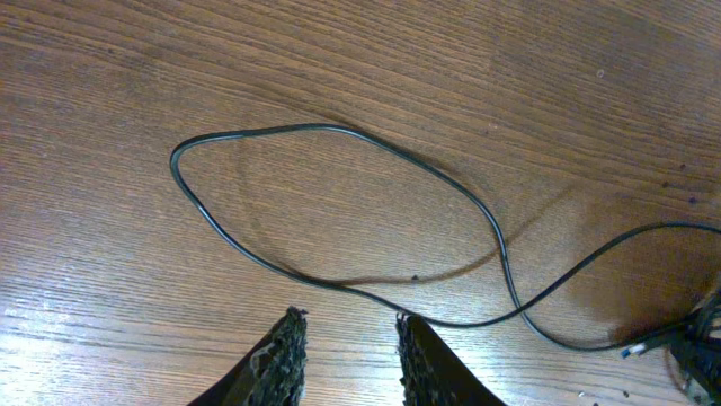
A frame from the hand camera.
In this image, the depth of pixel column 180, row 116 is roughly 19.6 centimetres.
In camera coordinates, pixel column 377, row 338 has a depth of 24.9 centimetres.
The scene depth at pixel column 199, row 137 is 19.9 centimetres.
The distance from the camera to pixel column 104, row 323 comes out to 21.7 centimetres.
